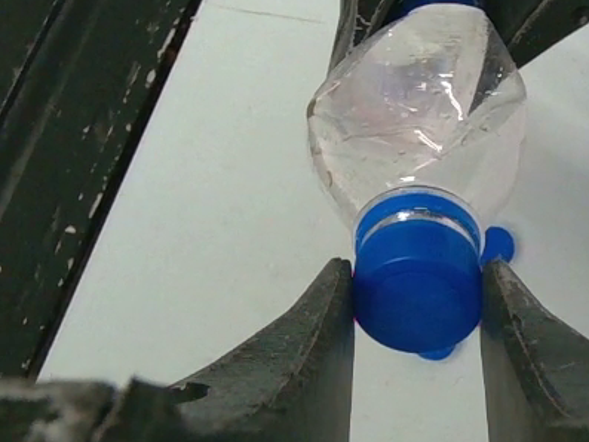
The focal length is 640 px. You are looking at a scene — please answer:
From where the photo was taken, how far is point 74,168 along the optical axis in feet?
1.219

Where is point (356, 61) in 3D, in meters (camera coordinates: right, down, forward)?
(0.017, -0.044, 0.174)

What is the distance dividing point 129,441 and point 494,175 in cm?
14.1

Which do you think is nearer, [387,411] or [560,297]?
[387,411]

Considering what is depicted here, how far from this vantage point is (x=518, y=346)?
3.54 inches

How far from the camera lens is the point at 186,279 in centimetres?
38.6

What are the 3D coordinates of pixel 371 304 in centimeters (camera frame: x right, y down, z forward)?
(1.8, 1.9, 14.4)

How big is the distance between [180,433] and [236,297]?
345 millimetres

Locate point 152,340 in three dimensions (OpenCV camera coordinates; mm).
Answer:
(-76, 66, 379)

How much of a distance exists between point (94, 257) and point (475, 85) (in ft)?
0.869

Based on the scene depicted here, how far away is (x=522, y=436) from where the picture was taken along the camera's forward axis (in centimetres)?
8.7

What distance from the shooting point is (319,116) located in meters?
0.178

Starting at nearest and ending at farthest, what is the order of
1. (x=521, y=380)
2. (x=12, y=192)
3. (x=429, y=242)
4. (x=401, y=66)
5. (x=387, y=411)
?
(x=521, y=380), (x=429, y=242), (x=401, y=66), (x=12, y=192), (x=387, y=411)

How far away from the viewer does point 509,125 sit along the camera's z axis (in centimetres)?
16.7

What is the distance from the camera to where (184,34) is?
15.54 inches

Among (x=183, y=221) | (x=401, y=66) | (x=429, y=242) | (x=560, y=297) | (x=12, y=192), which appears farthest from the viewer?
(x=560, y=297)

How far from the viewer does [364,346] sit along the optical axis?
412 millimetres

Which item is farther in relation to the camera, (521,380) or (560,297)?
(560,297)

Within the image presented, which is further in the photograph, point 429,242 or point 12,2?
point 12,2

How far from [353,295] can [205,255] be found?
253mm

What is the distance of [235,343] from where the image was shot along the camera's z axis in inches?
15.41

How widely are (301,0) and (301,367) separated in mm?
360

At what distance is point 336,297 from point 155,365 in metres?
0.280
